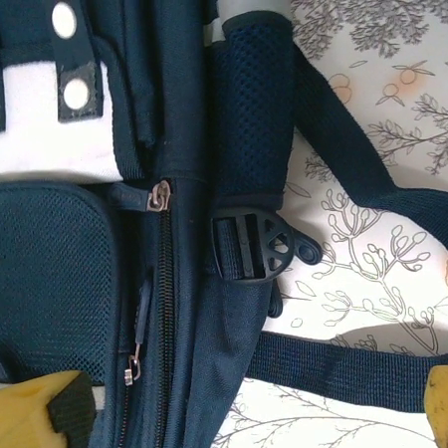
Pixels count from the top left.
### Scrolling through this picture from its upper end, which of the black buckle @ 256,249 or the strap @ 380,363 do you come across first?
The black buckle.

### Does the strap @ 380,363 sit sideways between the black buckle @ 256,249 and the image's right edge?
Yes.

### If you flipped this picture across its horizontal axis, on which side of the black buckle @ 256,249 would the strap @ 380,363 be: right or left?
Right.

